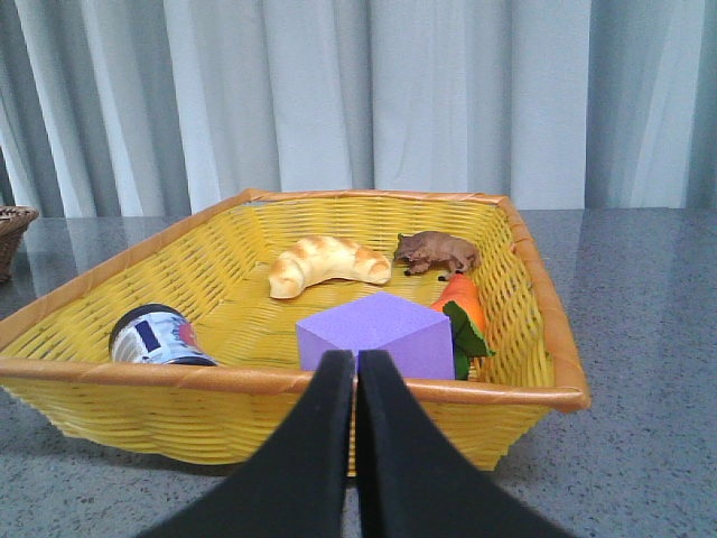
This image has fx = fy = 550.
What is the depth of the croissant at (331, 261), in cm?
51.1
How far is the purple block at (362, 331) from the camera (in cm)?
29.3
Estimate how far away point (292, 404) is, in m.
0.229
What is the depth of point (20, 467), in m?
0.300
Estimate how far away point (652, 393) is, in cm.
33.7
